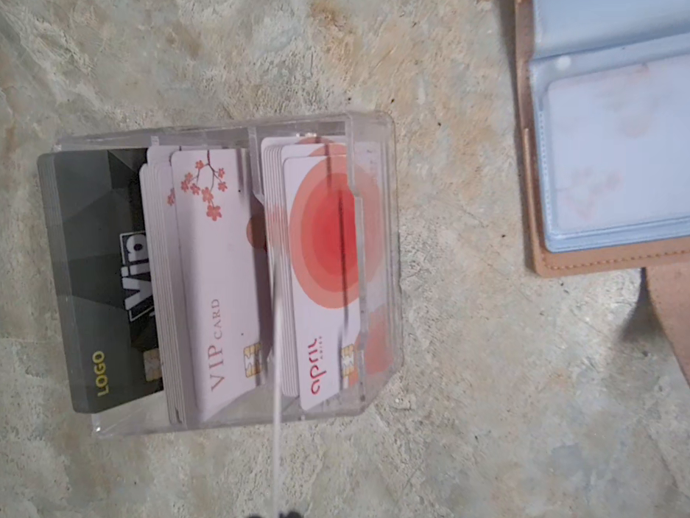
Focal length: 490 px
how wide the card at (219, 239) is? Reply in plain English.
The estimated width of the card at (219, 239) is 28 millimetres.
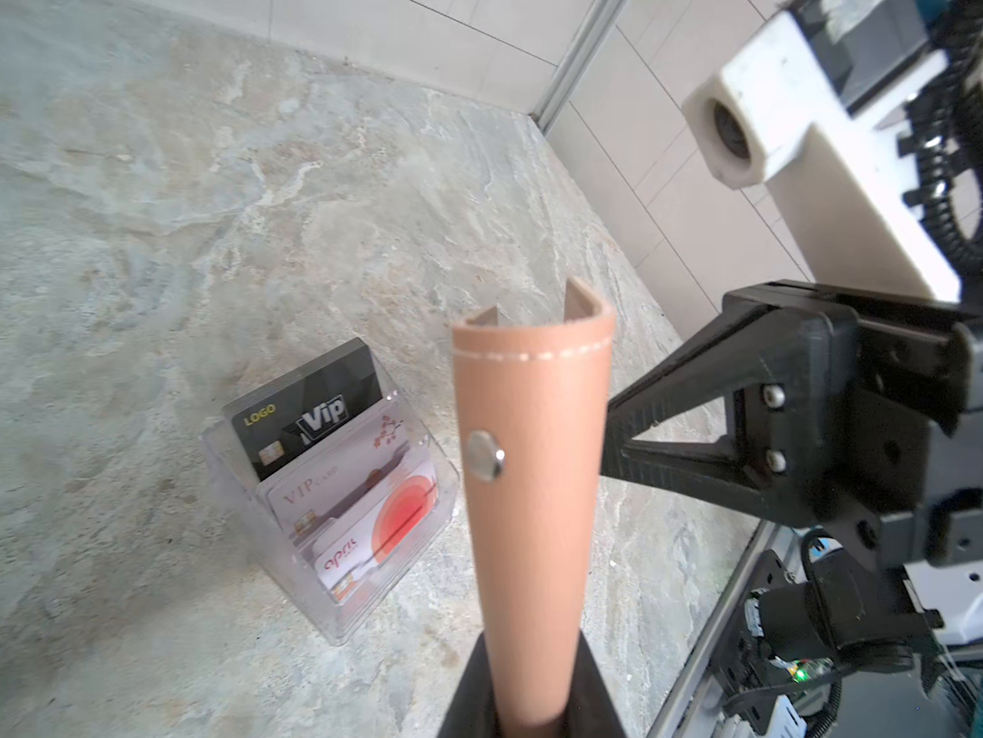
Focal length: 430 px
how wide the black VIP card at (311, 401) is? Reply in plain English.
The estimated width of the black VIP card at (311, 401) is 38 millimetres.
